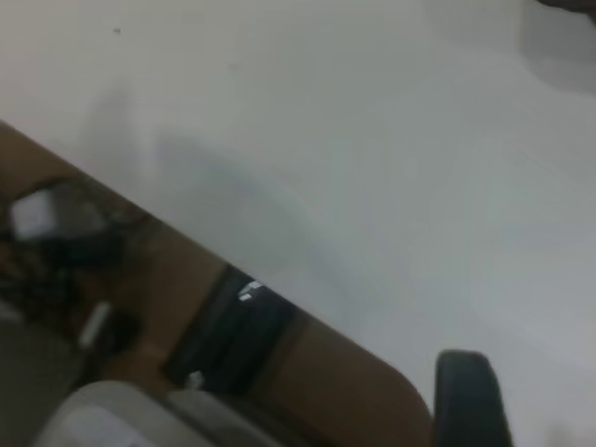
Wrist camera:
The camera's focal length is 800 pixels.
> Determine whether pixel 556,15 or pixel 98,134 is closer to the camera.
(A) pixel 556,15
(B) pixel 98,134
A
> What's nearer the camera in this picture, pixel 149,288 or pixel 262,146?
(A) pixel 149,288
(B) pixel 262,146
B
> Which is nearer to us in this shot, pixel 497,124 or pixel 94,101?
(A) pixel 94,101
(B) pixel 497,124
B
